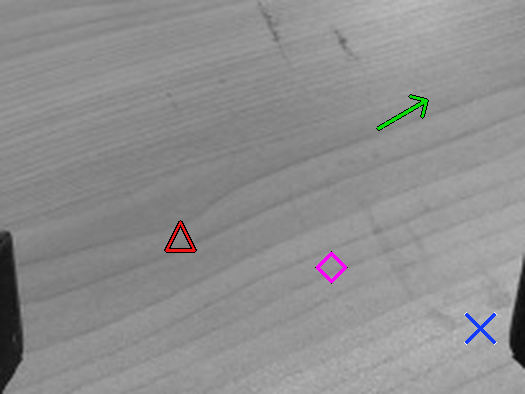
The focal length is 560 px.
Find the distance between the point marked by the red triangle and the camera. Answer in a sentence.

From the lens, the point marked by the red triangle is about 16.2 cm away.

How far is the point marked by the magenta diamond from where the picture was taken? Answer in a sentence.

Relative to the camera, the point marked by the magenta diamond sits at a depth of 15.6 cm.

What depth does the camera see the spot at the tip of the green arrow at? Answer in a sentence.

The spot at the tip of the green arrow lies at roughly 18.6 cm from the camera.

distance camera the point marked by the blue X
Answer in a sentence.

The distance from the camera to the point marked by the blue X is 14.6 cm.

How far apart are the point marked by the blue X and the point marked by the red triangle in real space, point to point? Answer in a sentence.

The estimated distance from the point marked by the red triangle to the point marked by the blue X is 8.4 cm.

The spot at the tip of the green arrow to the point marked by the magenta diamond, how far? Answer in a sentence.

A string stretched from the spot at the tip of the green arrow to the point marked by the magenta diamond would measure 6.7 cm.

